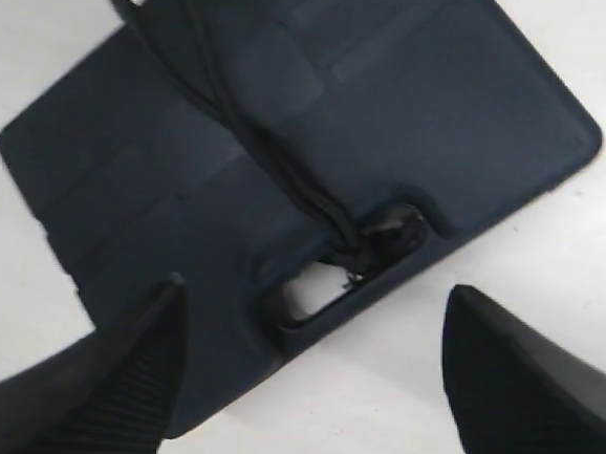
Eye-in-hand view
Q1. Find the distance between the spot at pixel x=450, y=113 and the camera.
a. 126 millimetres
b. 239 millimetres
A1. b. 239 millimetres

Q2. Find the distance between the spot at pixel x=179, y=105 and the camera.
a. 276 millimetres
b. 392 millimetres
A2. a. 276 millimetres

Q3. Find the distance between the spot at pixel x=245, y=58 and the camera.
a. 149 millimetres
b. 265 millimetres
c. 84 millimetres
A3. b. 265 millimetres

